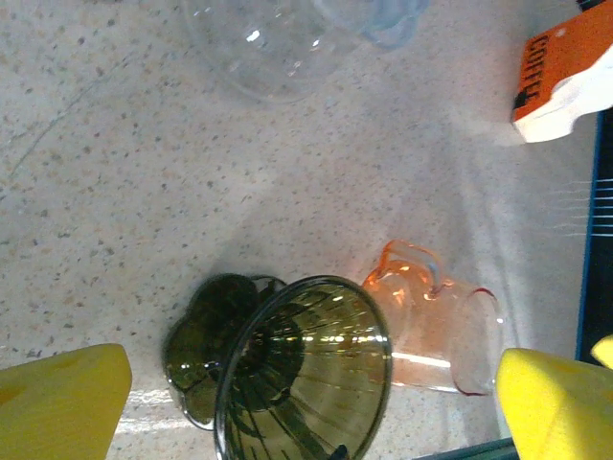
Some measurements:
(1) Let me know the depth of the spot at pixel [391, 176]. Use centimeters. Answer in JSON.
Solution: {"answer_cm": 33}
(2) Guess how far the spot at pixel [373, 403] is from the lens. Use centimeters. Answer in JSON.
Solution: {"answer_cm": 20}
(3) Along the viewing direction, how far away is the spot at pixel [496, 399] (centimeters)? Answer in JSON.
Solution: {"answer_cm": 46}
